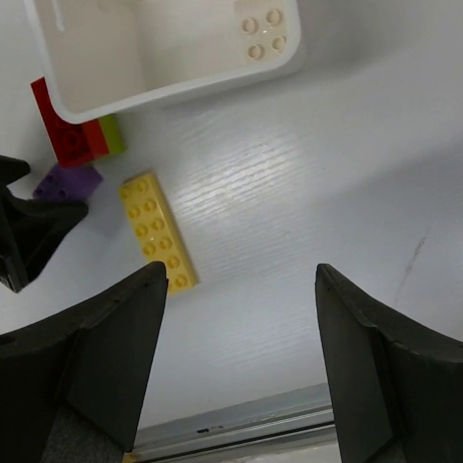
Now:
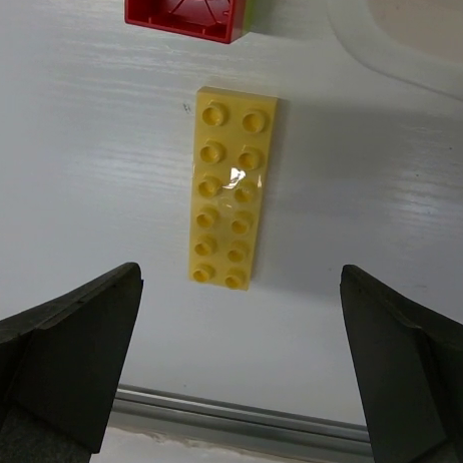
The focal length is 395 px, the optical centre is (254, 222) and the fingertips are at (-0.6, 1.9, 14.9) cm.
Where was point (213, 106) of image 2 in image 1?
[123, 189]
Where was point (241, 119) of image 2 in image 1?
[135, 188]
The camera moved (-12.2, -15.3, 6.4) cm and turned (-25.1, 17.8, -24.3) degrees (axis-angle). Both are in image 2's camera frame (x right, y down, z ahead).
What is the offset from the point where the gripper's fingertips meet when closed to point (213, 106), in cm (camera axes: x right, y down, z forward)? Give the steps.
Same point in image 1: (123, 189)
Lens distortion: small
Without the rotation = (123, 189) rotated by (25.1, -17.8, 24.3) degrees = (5, -138)
Parallax in y = -138 - 106 = -244 px
Pixels from centre = -138 - 222 = -360 px
Depth = (focal length * move down - pixels from centre * move ahead) / parallax = (395 * (-15.3) - (-360) * 6.4) / (-244) = (-6043.5 - (-2304)) / (-244) = -3739.5 / (-244) = 15.3 cm
Right of the camera = (x - centre x) * depth / focal length = (213 - 254) * 15.3 / 395 = -1.6 cm
Down from the camera = (y - centre y) * depth / focal length = (106 - 222) * 15.3 / 395 = -4.5 cm
Offset = (right, down, depth) - fingertips = (-1.6, -4.5, 15.3) - (-0.6, 1.9, 14.9) = (-1.0, -6.4, 0.4) cm
Between the fingers? no
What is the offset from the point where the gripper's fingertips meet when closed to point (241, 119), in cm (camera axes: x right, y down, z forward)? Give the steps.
Same point in image 1: (135, 188)
Lens distortion: small
Without the rotation = (135, 188) rotated by (25.1, -17.8, 24.3) degrees = (23, -128)
Parallax in y = -128 - 119 = -247 px
Pixels from centre = -128 - 222 = -350 px
Depth = (focal length * move down - pixels from centre * move ahead) / parallax = (395 * (-15.3) - (-350) * 6.4) / (-247) = (-6043.5 - (-2240)) / (-247) = -3803.5 / (-247) = 15.4 cm
Right of the camera = (x - centre x) * depth / focal length = (241 - 254) * 15.4 / 395 = -0.5 cm
Down from the camera = (y - centre y) * depth / focal length = (119 - 222) * 15.4 / 395 = -4.0 cm
Offset = (right, down, depth) - fingertips = (-0.5, -4.0, 15.4) - (-0.6, 1.9, 14.9) = (0.1, -5.9, 0.5) cm
Between the fingers? no
